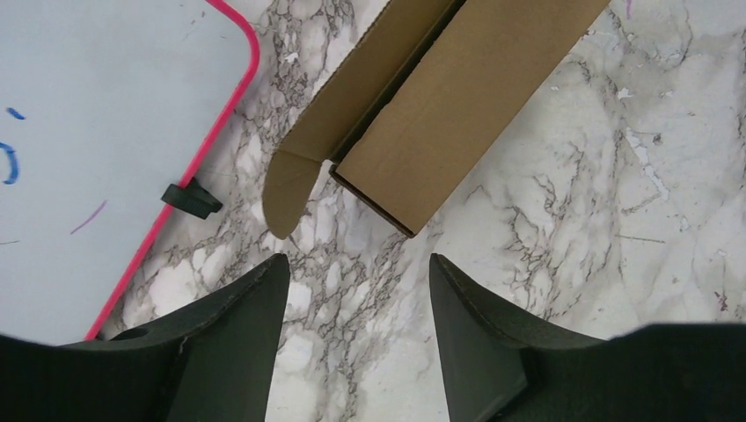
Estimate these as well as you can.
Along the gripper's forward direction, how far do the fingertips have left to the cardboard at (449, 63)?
73 millimeters
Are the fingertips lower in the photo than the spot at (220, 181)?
yes
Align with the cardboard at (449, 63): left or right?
right
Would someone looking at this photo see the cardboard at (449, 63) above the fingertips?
yes
